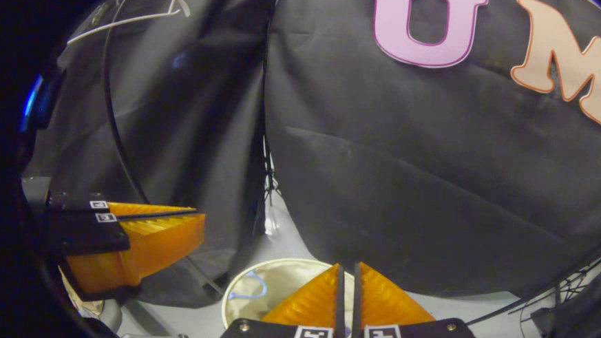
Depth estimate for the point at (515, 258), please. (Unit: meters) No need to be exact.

Its depth is about 0.37 meters.

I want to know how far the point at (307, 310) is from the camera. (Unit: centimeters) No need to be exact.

The depth is 9 centimeters.

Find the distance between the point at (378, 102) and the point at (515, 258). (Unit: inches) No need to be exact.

About 28 inches.

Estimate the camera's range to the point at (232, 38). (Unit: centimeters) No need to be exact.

The depth is 51 centimeters.

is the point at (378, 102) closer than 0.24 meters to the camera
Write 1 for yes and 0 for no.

0

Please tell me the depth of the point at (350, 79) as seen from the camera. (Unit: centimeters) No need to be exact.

52 centimeters from the camera.

